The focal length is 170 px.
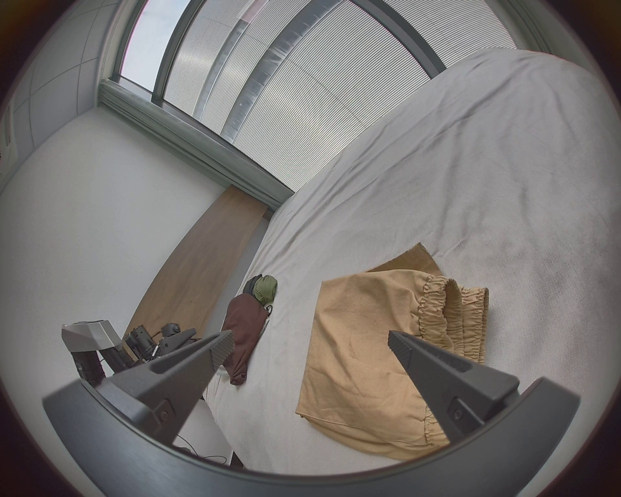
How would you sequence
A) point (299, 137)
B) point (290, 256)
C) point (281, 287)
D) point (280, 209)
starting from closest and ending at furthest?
point (281, 287) → point (290, 256) → point (299, 137) → point (280, 209)

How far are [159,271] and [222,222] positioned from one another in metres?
0.551

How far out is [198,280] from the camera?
89.1 centimetres

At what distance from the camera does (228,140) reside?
117.7 centimetres

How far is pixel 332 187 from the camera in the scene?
68.2 cm

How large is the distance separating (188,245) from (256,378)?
0.930 meters

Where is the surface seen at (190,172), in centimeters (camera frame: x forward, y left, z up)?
(119.0, 103.9, 66.2)

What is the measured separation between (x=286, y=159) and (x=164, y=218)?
3.307 ft

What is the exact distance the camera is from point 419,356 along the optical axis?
0.197 feet

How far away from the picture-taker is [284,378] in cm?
29.9

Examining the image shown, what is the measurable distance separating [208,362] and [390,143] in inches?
26.88

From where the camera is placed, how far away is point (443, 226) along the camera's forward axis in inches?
8.24

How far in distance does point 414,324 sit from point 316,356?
15.4 centimetres

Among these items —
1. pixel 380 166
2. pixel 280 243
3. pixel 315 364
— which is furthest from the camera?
pixel 280 243

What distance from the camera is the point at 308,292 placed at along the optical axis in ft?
1.353

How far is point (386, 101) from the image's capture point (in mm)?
793

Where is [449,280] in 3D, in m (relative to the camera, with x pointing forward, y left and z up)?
(0.126, -0.130, -0.029)

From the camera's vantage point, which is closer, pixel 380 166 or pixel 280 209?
pixel 380 166

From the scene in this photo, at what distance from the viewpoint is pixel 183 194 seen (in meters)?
1.089

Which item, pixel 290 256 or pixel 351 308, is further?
pixel 290 256

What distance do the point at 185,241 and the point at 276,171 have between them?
0.884 m

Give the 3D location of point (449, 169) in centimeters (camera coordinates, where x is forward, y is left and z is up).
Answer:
(24.4, -26.8, 15.3)

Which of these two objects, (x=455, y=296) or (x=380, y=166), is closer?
(x=455, y=296)
